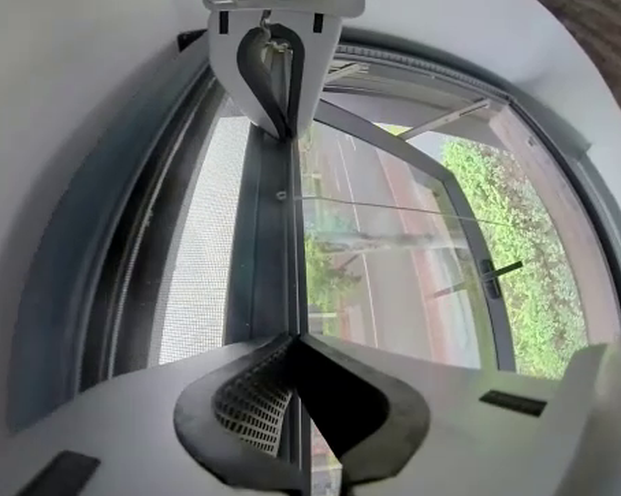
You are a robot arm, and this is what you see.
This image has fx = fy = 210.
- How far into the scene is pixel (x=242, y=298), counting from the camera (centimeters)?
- The depth is 10.8 centimeters.
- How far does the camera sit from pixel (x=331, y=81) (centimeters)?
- About 38.6 centimeters.
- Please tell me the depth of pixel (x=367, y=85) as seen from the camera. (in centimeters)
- 40.0 centimeters, roughly.
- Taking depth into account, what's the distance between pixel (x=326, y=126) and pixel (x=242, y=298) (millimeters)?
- Approximately 518 millimeters.
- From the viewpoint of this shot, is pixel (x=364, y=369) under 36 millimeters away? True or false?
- false
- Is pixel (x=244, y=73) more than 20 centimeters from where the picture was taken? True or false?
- false
